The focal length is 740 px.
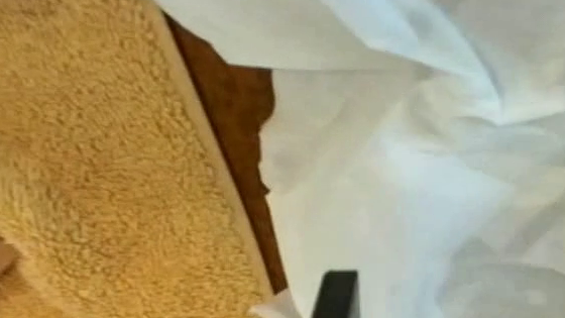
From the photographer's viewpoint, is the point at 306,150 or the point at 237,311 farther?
the point at 237,311

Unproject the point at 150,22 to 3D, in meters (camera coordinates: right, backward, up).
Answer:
(-0.037, -0.229, 0.040)

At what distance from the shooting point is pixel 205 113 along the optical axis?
241 mm

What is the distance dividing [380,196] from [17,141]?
0.393ft

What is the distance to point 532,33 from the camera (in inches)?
7.37

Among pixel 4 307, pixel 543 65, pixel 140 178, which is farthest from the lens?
pixel 4 307

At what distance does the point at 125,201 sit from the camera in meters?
0.257

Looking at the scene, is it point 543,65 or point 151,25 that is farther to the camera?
point 151,25

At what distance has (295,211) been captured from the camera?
228 millimetres

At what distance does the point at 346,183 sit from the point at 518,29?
66 mm

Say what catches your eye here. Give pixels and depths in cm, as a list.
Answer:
- napkin (559,161): 20.6 cm

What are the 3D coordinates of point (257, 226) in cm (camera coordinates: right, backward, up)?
(-0.8, -25.6, -2.3)

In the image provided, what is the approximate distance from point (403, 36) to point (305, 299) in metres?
0.094

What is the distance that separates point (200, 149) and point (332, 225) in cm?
5.0

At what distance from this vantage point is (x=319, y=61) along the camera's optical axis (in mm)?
205

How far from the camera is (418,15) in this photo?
0.187 meters

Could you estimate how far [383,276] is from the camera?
0.225 meters

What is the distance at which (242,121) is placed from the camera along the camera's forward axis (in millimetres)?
239
